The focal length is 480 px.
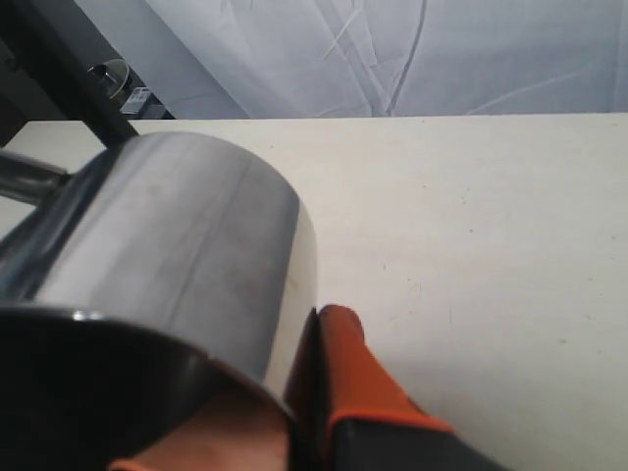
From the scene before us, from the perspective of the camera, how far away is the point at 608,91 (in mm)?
497

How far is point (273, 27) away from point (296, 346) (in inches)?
22.68

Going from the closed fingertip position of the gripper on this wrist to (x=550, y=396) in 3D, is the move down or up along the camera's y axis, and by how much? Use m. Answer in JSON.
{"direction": "down", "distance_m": 0.078}

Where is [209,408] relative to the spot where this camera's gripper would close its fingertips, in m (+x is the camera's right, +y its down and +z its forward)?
(-0.015, -0.002, -0.046)

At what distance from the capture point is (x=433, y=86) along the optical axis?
1.915ft

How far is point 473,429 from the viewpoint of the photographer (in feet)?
0.982

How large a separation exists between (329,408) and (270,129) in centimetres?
51.1

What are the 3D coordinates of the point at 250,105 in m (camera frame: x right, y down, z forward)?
(-0.094, -0.168, 0.739)

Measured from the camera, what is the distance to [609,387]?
289mm

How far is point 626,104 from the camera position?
500 mm

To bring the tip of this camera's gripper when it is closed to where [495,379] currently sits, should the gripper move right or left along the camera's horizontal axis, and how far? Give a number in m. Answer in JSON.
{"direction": "right", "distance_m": 0.118}

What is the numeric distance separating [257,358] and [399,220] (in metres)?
0.351

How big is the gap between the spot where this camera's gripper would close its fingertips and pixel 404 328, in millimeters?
250

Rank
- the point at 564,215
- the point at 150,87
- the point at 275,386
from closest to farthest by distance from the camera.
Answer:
the point at 275,386
the point at 564,215
the point at 150,87

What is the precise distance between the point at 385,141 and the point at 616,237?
220 millimetres

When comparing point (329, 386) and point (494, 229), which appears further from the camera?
point (494, 229)

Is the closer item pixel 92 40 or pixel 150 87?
pixel 150 87

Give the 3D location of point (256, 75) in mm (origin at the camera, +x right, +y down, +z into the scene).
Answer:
(-79, -198, 682)

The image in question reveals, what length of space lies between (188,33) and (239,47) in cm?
7.8

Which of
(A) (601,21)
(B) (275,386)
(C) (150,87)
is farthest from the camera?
(C) (150,87)

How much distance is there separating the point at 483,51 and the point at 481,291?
11.41 inches

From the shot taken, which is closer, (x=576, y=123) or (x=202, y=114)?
(x=576, y=123)

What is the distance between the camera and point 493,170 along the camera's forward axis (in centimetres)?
41.8

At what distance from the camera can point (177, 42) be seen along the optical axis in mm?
691

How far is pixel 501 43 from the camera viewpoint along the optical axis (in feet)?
1.649

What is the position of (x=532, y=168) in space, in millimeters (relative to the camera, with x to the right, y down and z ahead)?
(183, -39, 405)

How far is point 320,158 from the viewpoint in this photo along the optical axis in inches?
19.85
